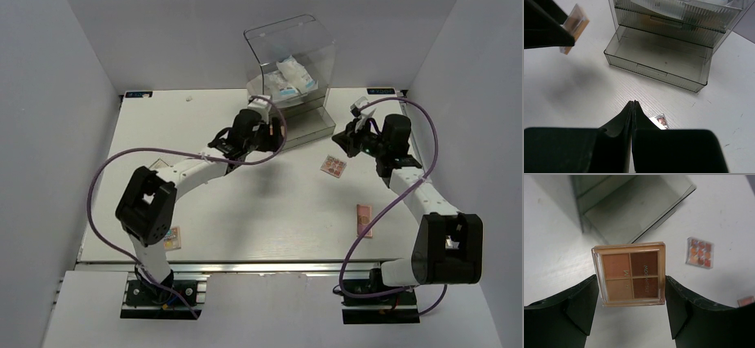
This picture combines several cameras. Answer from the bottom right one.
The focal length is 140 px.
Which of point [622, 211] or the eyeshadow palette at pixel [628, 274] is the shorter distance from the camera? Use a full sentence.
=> Comparing point [622, 211] and the eyeshadow palette at pixel [628, 274], the smaller distance from the camera belongs to the eyeshadow palette at pixel [628, 274].
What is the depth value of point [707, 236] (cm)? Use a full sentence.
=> In this image, the depth of point [707, 236] is roughly 36.5 cm.
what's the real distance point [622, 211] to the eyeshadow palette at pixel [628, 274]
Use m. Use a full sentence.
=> As the crow flies, point [622, 211] to the eyeshadow palette at pixel [628, 274] is 0.215 m.
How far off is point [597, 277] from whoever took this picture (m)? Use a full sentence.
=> The camera sees point [597, 277] at a depth of 0.140 m.
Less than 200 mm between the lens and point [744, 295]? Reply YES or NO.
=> NO
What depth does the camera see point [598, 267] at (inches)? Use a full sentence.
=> From the lens, point [598, 267] is about 5.4 in away.
